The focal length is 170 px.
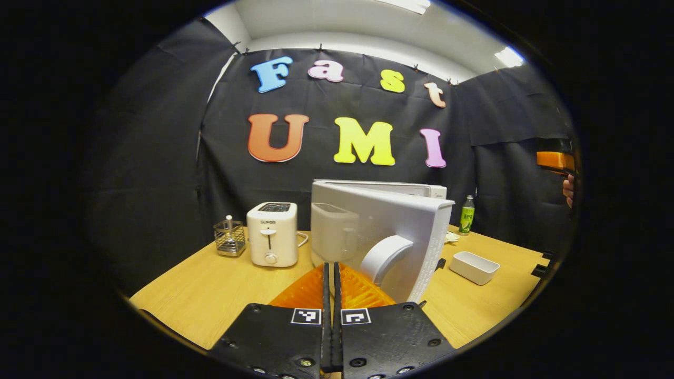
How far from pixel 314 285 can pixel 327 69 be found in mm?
1132

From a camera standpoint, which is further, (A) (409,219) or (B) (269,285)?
(B) (269,285)

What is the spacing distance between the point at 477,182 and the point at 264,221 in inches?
51.67

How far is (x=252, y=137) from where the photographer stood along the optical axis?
2.267 ft

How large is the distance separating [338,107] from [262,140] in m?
0.445

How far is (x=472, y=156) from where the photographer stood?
915mm

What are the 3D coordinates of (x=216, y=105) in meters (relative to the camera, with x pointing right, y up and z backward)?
(-0.613, 0.508, -0.600)

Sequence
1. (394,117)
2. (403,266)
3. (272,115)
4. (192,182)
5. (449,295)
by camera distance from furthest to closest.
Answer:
(394,117)
(272,115)
(192,182)
(449,295)
(403,266)

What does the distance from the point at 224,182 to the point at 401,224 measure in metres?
0.781

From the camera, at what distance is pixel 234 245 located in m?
0.365

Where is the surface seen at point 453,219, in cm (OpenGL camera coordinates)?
(78.0, -20.6, -90.1)

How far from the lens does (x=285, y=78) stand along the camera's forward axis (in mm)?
718

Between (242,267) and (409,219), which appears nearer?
(409,219)

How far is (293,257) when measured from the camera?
37.2 cm

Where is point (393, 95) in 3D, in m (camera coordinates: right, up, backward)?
(0.366, 0.682, -0.847)

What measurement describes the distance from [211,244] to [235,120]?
64.8cm

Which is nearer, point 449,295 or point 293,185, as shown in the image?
point 449,295

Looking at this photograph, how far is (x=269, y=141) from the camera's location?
0.720 meters

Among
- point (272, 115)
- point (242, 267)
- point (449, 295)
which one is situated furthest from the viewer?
point (272, 115)

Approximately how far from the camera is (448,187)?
0.892 m

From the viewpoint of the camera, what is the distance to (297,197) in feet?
2.475

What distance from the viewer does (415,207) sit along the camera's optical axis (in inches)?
4.89

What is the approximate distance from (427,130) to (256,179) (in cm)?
99.9
